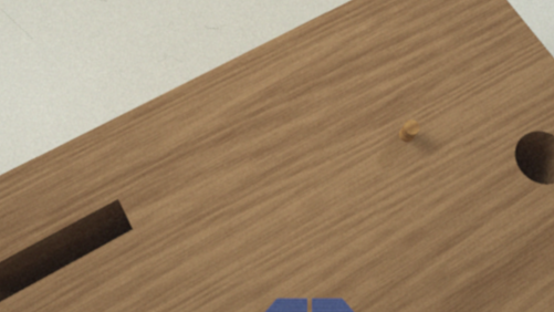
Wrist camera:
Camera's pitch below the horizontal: 73 deg
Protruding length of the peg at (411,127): 0.7 centimetres
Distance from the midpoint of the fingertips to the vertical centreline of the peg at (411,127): 6.4 centimetres
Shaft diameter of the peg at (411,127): 0.5 centimetres
